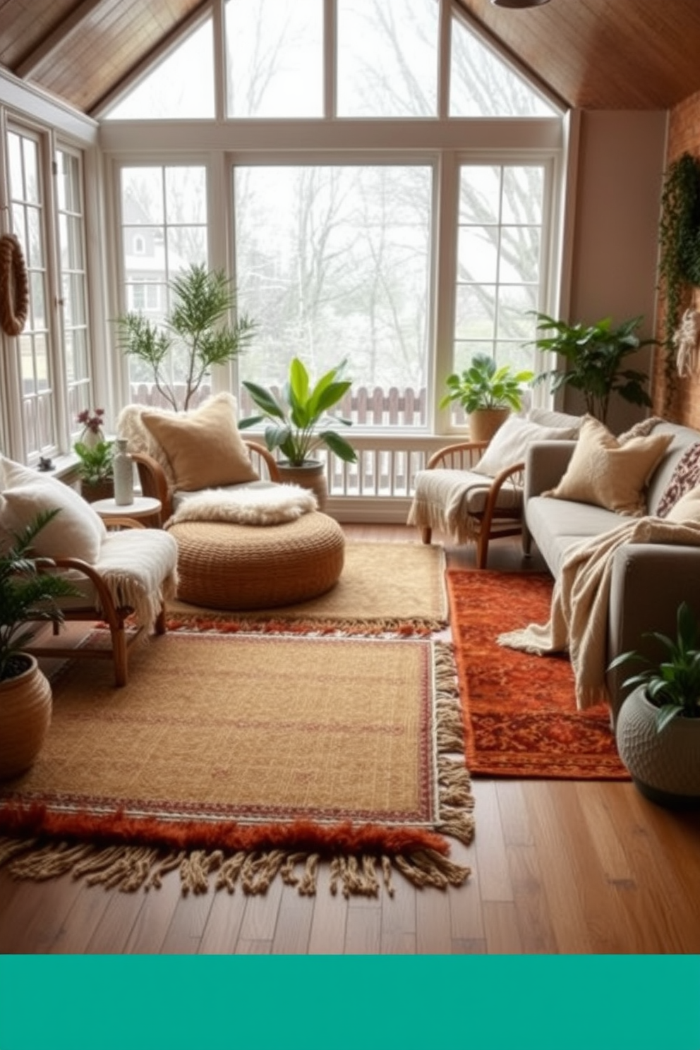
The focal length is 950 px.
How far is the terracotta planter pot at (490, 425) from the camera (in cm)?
570.3
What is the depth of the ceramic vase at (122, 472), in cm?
439.5
